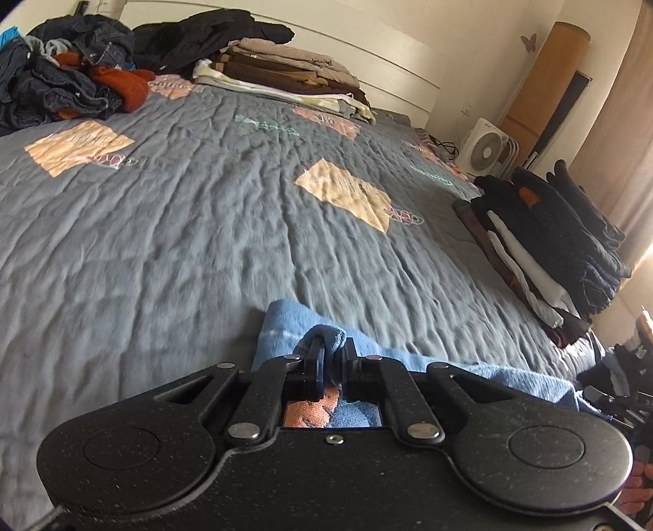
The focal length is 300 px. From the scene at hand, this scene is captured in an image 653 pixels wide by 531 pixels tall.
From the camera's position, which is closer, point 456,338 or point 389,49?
point 456,338

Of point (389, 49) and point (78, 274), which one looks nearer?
point (78, 274)

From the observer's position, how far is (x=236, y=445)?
0.180 ft

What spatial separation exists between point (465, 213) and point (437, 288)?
0.38 metres

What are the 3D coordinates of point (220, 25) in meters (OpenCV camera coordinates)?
(-0.394, -0.842, 0.747)

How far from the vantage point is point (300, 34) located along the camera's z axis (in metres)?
1.10

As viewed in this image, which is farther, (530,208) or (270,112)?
(270,112)

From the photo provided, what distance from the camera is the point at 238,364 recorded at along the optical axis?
0.800 feet

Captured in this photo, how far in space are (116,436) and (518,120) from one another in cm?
213.7

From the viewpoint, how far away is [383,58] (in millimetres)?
1268

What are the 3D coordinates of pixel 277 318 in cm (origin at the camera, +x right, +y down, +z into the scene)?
(-5.0, 4.3, 26.6)

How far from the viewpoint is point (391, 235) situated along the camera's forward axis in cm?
52.7

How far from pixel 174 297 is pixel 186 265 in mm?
45

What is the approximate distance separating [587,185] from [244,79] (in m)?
1.68

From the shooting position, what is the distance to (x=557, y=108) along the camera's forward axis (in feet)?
4.22

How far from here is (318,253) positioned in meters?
0.41

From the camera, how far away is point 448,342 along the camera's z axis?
37.7cm

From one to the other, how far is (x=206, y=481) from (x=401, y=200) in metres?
0.68

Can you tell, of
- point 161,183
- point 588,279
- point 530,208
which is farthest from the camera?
point 530,208

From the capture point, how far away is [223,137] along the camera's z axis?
0.57m

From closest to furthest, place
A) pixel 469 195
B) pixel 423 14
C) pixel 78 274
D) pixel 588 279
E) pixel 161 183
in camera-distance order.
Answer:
1. pixel 78 274
2. pixel 161 183
3. pixel 588 279
4. pixel 469 195
5. pixel 423 14

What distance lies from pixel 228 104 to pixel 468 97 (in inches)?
58.49

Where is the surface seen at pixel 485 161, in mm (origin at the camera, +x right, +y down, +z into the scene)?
(879, -628, 1546)
